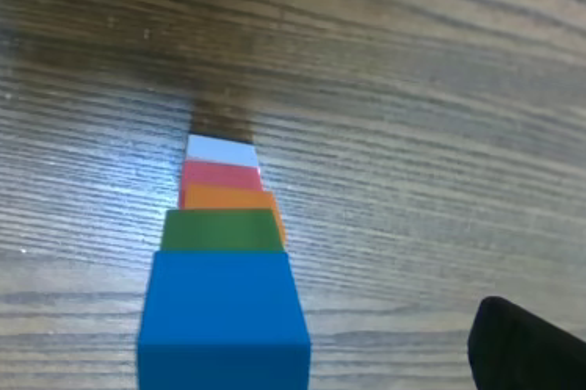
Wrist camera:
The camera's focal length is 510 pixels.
The left-right offset of the blue cube at (224,339) with respect to the end effector is 0.1 centimeters to the right.
When the small matte green cube at (199,231) and the matte orange cube at (204,196) are compared by distance to the fingertips, the closer is the small matte green cube.
